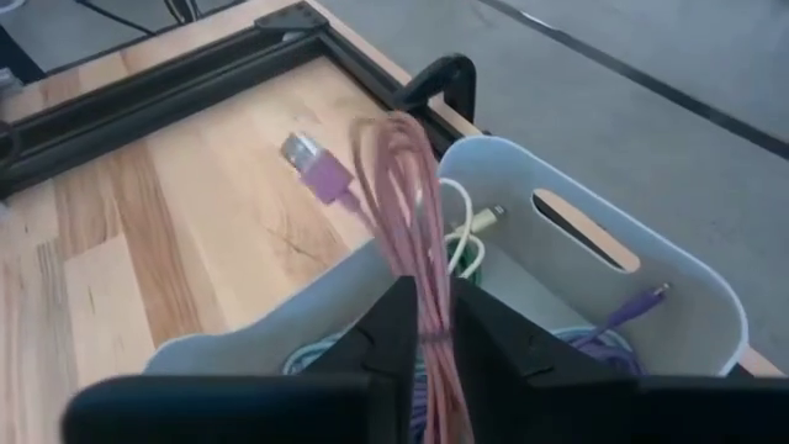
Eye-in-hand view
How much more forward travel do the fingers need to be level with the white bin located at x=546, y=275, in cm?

10.8 centimetres

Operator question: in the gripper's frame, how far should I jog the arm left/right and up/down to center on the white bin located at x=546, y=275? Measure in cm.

right by 7.4 centimetres, then down by 5.2 centimetres

